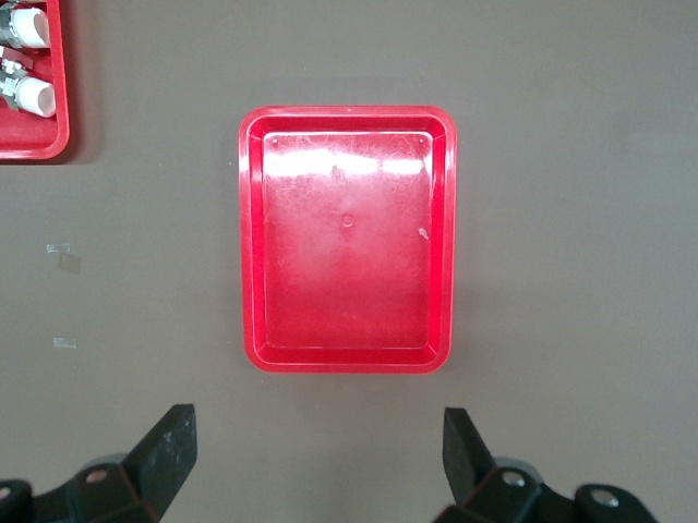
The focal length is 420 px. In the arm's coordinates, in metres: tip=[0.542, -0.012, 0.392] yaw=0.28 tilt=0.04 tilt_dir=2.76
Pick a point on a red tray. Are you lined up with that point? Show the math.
Red tray: at (349, 274)
Spot straight below the gripper: (350, 280)
Gap right in the picture ≈ -0.001 m
Gap up in the picture ≈ 0.010 m
Picture right, in the arm's axes = (cos(yaw), sin(yaw)) = (cos(0.28), sin(0.28)) = (0.961, 0.276)
Picture up, in the arm's axes = (-sin(yaw), cos(yaw)) = (-0.276, 0.961)
Move = gap right × picture right + gap up × picture up = -0.001 × (0.961, 0.276) + 0.010 × (-0.276, 0.961) = (-0.004, 0.009) m
Goal = tip + move = (0.542, -0.012) + (-0.004, 0.009) = (0.538, -0.003) m
Length of the move = √((-0.004)² + 0.009²) = 0.010 m
Lined up (within 0.02 m)? 0.010 < 0.02, so yes
